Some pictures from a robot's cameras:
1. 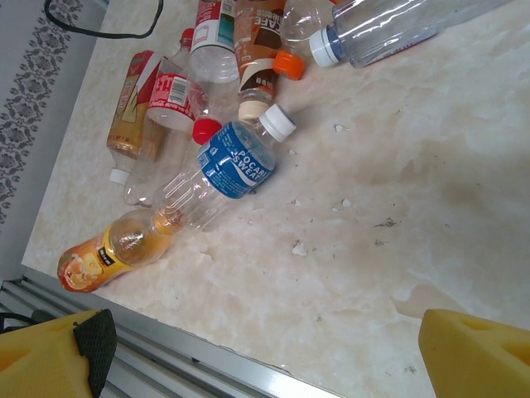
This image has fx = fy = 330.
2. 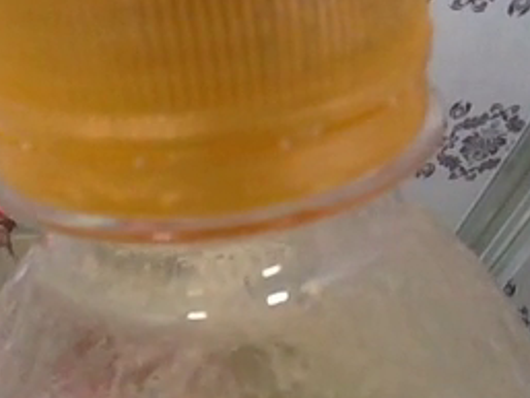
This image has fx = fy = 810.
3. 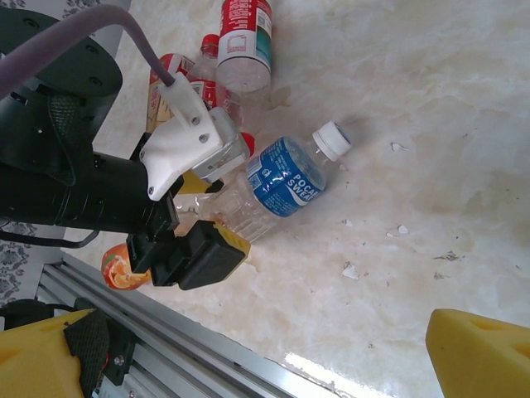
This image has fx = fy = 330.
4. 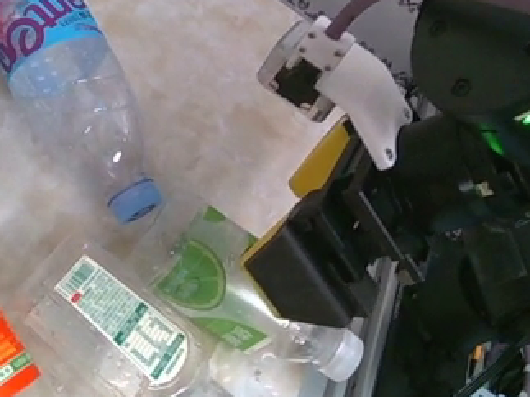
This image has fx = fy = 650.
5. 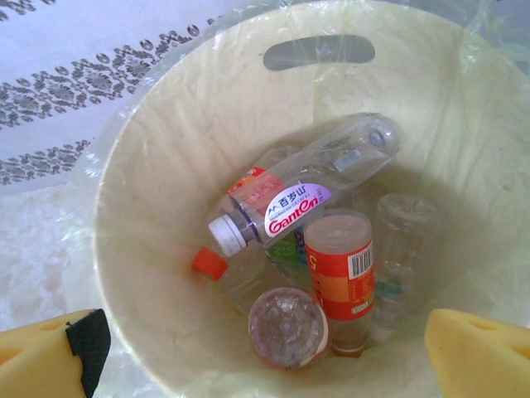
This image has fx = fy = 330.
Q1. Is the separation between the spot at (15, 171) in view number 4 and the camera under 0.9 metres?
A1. yes

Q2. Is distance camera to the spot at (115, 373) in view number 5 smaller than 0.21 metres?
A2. yes

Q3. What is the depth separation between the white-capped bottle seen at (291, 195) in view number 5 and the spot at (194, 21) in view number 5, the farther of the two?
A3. by 0.092 metres

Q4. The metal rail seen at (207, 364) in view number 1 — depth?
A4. About 0.315 metres from the camera.

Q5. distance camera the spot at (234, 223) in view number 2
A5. Maybe 0.066 metres.

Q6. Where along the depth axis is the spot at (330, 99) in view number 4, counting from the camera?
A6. Maybe 0.297 metres.

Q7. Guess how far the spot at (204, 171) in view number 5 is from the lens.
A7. It's roughly 0.312 metres from the lens.

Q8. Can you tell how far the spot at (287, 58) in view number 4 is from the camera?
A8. The depth is 0.298 metres.

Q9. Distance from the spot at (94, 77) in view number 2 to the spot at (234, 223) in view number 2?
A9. About 0.016 metres.

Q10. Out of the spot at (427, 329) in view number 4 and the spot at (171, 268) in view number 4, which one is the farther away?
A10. I'd go with the spot at (427, 329) in view number 4.

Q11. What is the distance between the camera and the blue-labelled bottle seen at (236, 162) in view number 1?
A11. Approximately 0.286 metres.

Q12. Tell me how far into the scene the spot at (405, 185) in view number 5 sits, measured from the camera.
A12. Its depth is about 0.336 metres.

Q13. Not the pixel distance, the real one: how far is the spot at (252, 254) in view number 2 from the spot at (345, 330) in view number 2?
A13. 0.010 metres or so.

